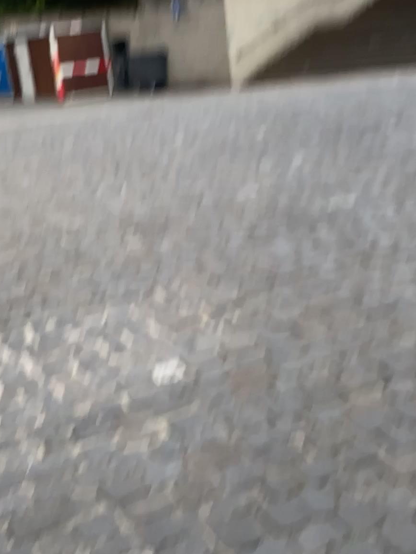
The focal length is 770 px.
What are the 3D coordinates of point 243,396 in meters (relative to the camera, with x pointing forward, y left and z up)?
(2.89, -0.13, -0.44)

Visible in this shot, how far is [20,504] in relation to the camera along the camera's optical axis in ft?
8.01

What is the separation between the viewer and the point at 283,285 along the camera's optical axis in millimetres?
4120

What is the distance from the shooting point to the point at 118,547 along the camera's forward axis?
7.24 feet

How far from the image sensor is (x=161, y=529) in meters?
2.25

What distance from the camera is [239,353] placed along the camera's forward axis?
10.7ft

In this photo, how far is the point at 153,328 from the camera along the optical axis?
367 cm

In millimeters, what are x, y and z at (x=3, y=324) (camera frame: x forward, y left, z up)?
(4059, 1087, -254)

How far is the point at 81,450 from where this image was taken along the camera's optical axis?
2692 millimetres

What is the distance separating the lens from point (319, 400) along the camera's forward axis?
2.80 meters

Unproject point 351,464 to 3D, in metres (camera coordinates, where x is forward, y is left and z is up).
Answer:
(2.42, -0.43, -0.57)

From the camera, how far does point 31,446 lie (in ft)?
9.06
